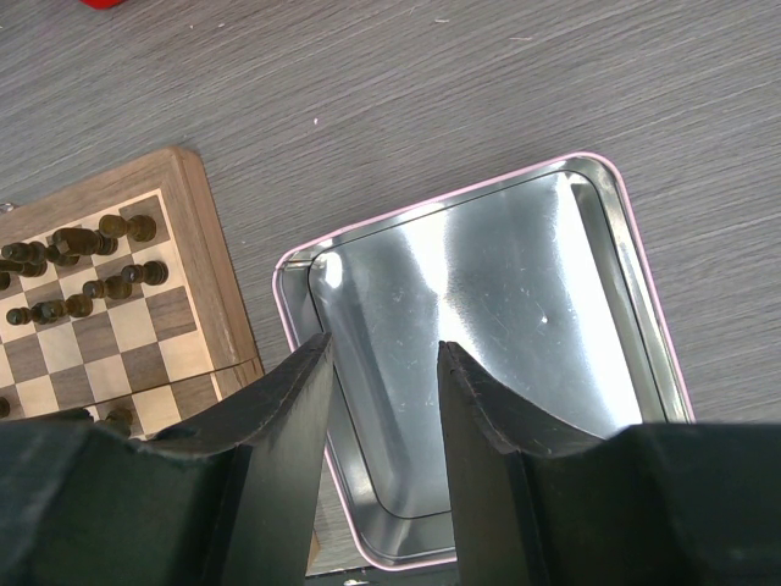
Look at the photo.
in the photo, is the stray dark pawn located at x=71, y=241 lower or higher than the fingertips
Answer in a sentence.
In the photo, the stray dark pawn located at x=71, y=241 appears higher than the fingertips.

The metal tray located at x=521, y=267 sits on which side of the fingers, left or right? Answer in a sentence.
I'm going with right.

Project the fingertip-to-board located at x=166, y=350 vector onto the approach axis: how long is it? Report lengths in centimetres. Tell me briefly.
8.5 centimeters forward.

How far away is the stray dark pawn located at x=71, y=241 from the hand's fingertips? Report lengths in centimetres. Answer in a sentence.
Distance is 23.0 centimeters.

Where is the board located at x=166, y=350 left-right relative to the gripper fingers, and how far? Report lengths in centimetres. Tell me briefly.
Roughly 14.3 centimeters left for the board located at x=166, y=350.

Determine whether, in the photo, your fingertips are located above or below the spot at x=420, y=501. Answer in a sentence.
The fingertips appear above the spot at x=420, y=501 in the photo.

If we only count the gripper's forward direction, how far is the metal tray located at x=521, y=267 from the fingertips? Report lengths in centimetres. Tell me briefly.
Approximately 10.9 centimeters.

